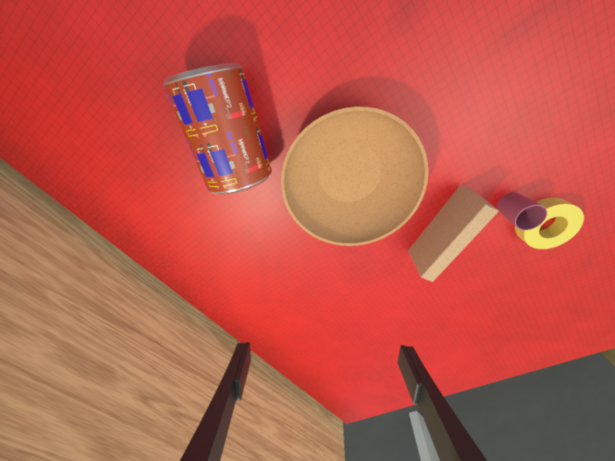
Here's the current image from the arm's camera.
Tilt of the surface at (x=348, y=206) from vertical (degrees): 59
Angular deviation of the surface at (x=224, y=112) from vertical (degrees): 59
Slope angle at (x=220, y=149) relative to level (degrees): 9
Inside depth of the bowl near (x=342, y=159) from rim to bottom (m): 0.040
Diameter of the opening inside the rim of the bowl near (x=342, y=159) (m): 0.152
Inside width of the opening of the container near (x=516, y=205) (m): 0.031
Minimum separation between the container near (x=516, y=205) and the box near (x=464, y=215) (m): 0.037
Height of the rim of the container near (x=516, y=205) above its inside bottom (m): 0.035
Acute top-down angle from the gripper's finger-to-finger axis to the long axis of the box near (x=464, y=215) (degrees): 67
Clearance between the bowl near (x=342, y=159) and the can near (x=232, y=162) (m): 0.012
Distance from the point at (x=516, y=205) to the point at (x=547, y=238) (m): 0.082
